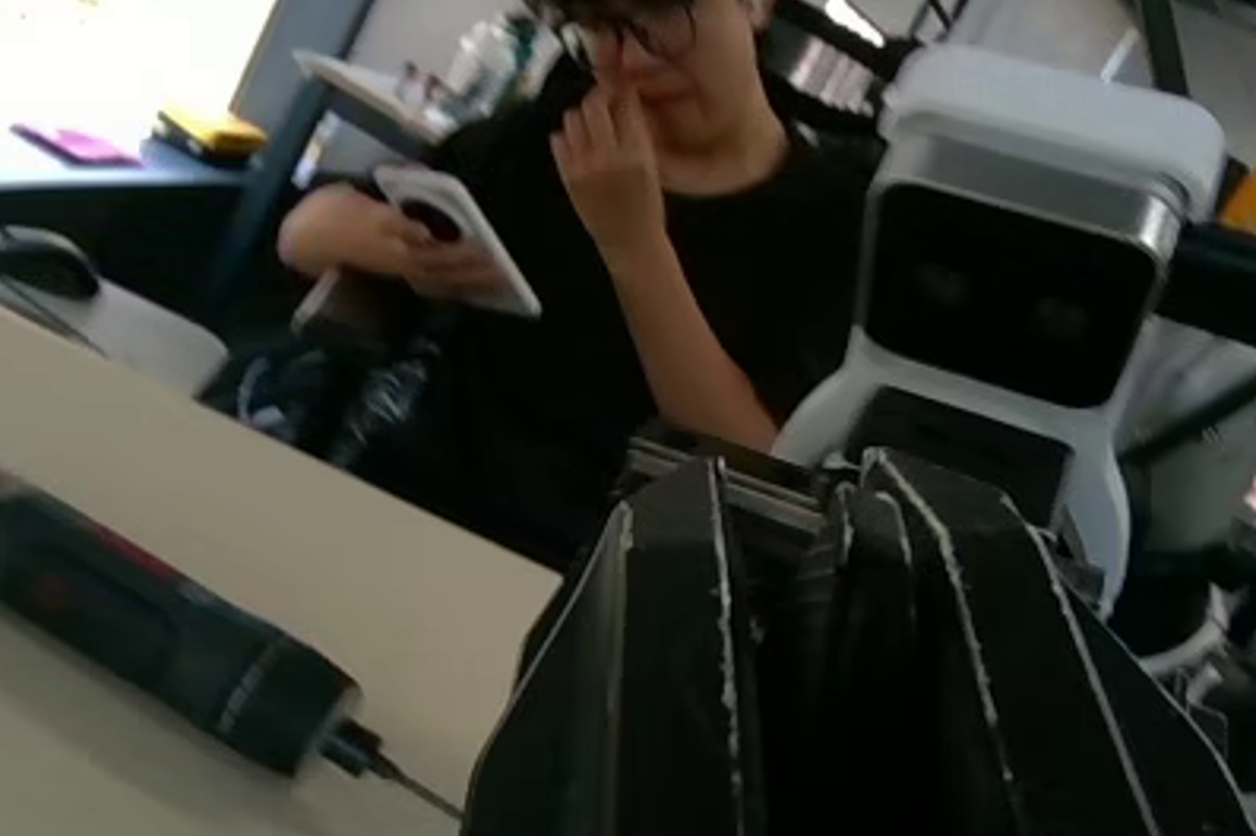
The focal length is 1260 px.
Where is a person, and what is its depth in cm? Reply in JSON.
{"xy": [662, 172], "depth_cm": 107.4}
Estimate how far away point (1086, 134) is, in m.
0.170
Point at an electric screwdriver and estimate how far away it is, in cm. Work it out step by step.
Location: (112, 596)
Edge pixels: (141, 689), (202, 589)
Size in pixels = √((202 − 141)² + (689 − 589)²) = 117 px
Physical size ≈ 3.5 cm
Depth = focal length × physical size ÷ size in pixels = 1260 × 3.5 ÷ 117 = 37.7 cm
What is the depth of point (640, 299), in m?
0.996
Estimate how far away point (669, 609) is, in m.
0.069
